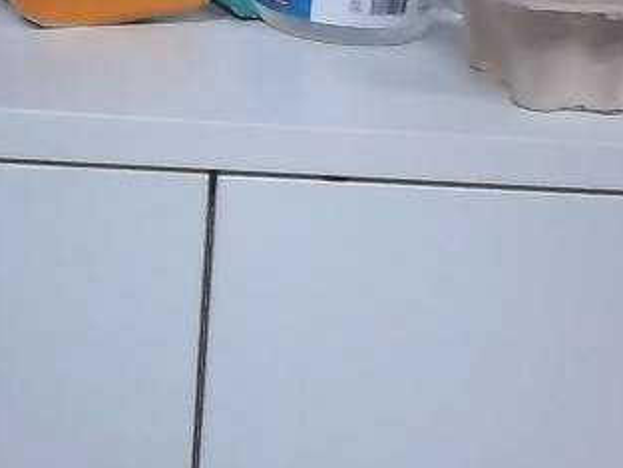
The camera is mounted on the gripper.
How far off is point (510, 363) from whoever took this picture? Use cm. Answer in a sentence.
Point (510, 363) appears at a camera distance of 35.2 cm.

How far apart are point (94, 110) and point (275, 399) in real space, point to point? Use cm. Answer in a sentence.
The actual distance between point (94, 110) and point (275, 399) is close to 13.1 cm.

How far away from the viewer does point (94, 110) sit? Use cm. Answer in a sentence.
The camera sees point (94, 110) at a depth of 29.4 cm.

How far are point (387, 174) and point (510, 363) from each other? Use cm. Answer in a sentence.
The real-world distance between point (387, 174) and point (510, 363) is approximately 9.4 cm.

How far away does point (10, 407) sit from the point where this was shot? Use cm. Answer in a sentence.
Point (10, 407) sits 34.0 cm from the camera.

Based on this photo, what's the distance between point (184, 230) and point (420, 66)? Use cm. Answer in a sentence.
Going straight from point (184, 230) to point (420, 66) covers 12.7 cm.

Hey, which is nearer the camera, point (387, 174) or point (420, 66)? Answer in a sentence.
Comparing point (387, 174) and point (420, 66), the smaller distance from the camera belongs to point (387, 174).

What's the distance to point (184, 230) from the camera position? Use cm. Answer in a sentence.
Point (184, 230) appears at a camera distance of 31.1 cm.

